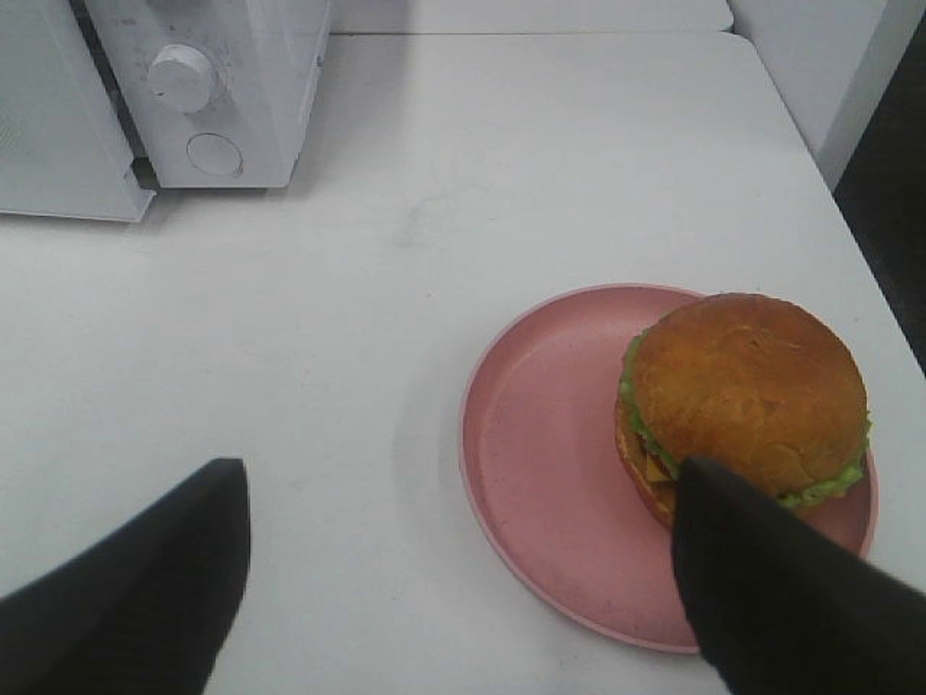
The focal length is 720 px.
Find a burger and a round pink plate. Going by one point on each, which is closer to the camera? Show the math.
Burger: pixel (747, 391), depth ≈ 29.8 cm
Round pink plate: pixel (543, 436), depth ≈ 39.0 cm
Comparison: 29.8 < 39.0
Closer: burger
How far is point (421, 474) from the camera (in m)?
0.387
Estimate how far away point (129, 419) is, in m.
0.412
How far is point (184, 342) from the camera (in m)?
0.448
